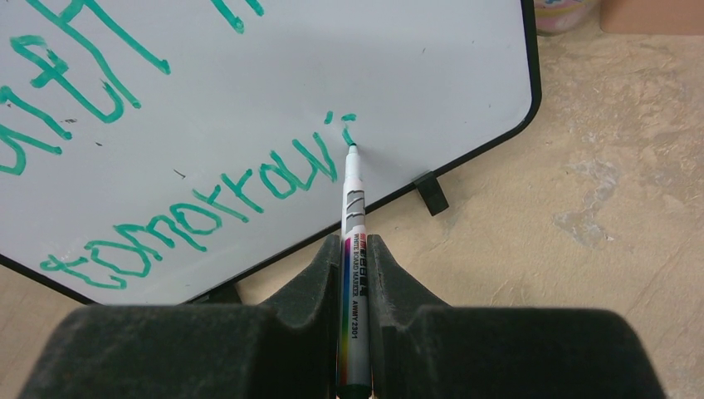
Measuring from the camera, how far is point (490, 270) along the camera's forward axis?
0.777ft

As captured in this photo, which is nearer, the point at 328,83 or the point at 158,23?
the point at 158,23

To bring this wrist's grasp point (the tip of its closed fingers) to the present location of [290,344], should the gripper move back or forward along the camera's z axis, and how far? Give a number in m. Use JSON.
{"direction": "back", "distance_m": 0.104}

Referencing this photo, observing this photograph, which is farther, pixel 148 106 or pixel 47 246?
pixel 47 246

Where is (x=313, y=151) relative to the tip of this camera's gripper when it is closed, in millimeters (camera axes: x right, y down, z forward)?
(-22, -43, 37)

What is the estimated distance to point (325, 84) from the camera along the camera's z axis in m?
0.166

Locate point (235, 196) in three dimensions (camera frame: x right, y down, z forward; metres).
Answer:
(-0.067, -0.005, 0.196)

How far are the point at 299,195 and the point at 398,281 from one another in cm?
12.0

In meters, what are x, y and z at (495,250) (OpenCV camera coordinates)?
(0.090, 0.029, 0.238)

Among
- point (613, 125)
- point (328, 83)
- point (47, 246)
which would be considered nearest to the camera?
point (328, 83)

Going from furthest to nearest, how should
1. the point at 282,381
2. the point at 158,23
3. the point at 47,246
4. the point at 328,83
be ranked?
the point at 47,246
the point at 328,83
the point at 158,23
the point at 282,381

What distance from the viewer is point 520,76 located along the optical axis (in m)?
0.180

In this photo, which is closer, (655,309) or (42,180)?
(42,180)

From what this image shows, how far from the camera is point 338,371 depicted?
9.2 cm

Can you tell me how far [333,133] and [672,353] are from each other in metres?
0.238

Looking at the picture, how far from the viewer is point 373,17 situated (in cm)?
15.2

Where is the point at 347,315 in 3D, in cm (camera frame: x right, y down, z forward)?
(-0.3, 3.1, 10.4)

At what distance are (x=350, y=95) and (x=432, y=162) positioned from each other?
0.213 ft

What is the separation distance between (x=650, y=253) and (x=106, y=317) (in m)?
0.281

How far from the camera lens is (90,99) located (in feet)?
0.494

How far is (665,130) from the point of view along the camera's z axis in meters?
0.232

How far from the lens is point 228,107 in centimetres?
16.4

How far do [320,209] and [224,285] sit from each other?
0.089m

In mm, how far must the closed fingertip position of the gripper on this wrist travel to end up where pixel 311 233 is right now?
76

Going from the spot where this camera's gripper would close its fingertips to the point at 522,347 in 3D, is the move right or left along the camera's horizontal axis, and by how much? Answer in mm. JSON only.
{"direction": "right", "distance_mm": 16}

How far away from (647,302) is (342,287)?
21.4 cm

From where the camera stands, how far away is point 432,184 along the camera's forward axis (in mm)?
218
